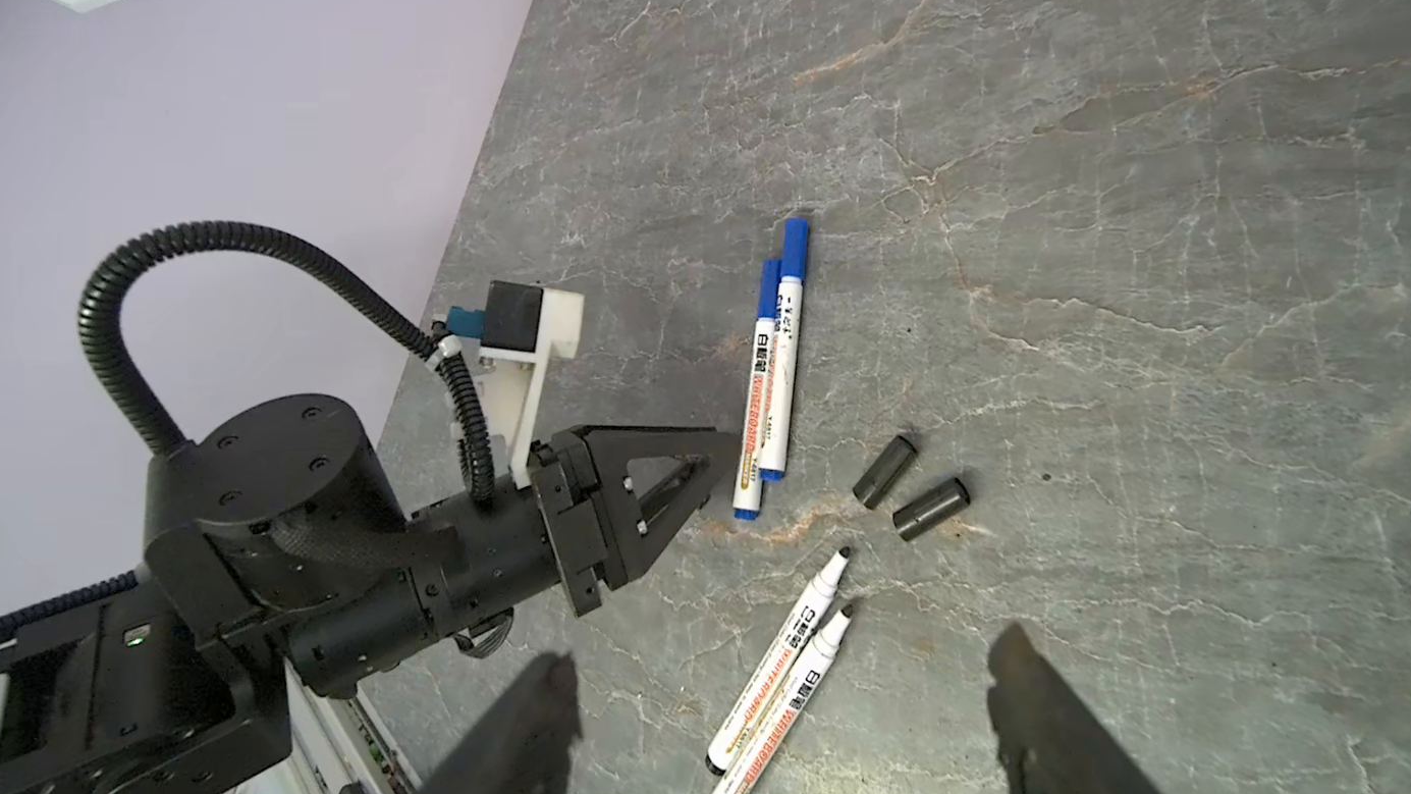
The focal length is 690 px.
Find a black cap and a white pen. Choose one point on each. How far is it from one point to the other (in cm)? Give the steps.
Black cap: at (900, 452), depth: about 32.1 cm
White pen: at (818, 655), depth: about 32.0 cm
Gap across the image: about 9.7 cm
Depth gap = 32.1 - 32.0 = 0.1 cm
Distance = sqrt(gap across the image^2 + depth gap^2) = sqrt(9.7^2 + 0.1^2) = 9.7 cm
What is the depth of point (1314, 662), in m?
0.226
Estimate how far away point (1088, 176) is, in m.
0.313
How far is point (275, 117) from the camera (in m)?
0.598
